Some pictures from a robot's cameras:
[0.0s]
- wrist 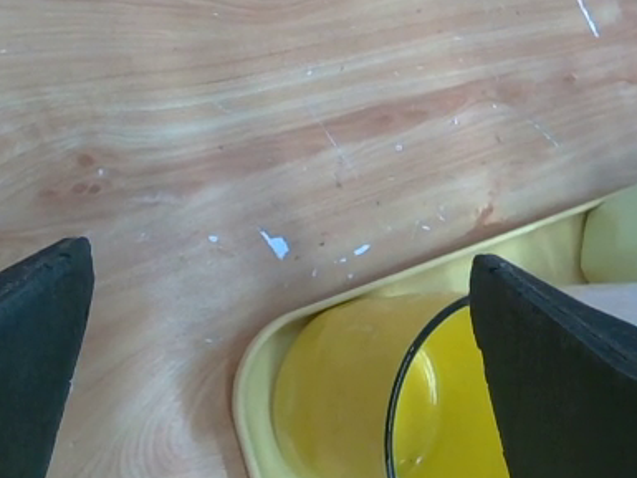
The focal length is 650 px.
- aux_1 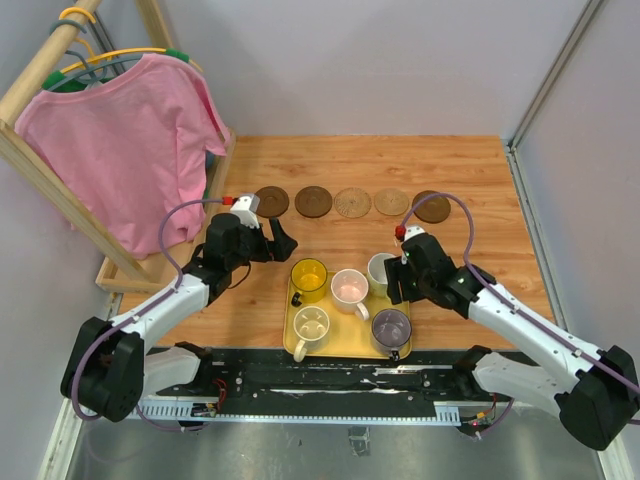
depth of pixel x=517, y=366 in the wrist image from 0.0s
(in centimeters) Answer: 12.2 centimeters
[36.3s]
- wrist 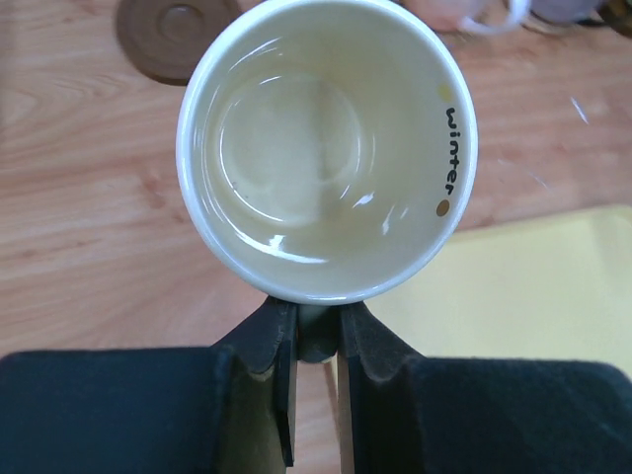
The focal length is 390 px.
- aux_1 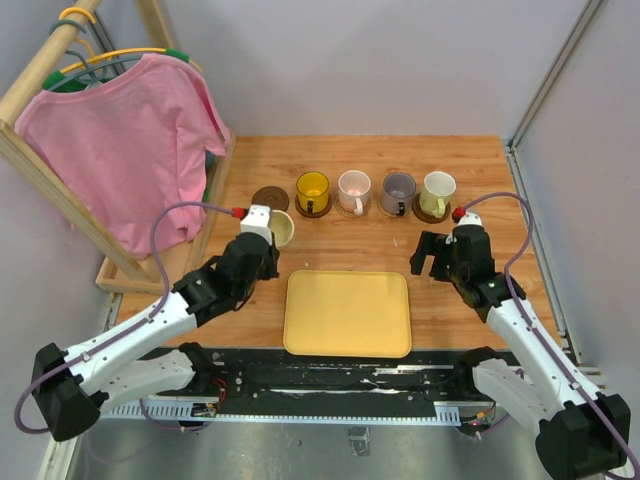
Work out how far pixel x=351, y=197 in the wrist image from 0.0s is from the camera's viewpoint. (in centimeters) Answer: 29.2 centimeters
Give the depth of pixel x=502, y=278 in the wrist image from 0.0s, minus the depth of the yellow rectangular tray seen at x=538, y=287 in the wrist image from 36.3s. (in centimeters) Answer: -19.7 centimeters
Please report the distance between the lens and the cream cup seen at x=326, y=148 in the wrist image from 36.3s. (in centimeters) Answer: 14.3 centimeters
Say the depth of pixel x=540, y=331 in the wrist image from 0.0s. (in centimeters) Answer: 11.1 centimeters
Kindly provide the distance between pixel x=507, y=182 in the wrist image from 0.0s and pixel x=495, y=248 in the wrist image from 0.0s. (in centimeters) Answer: 3.7 centimeters
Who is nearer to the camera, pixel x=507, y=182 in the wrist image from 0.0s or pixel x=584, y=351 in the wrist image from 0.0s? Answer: pixel x=584, y=351 in the wrist image from 0.0s
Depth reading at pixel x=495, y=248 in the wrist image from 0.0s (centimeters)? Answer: 32.7 centimeters
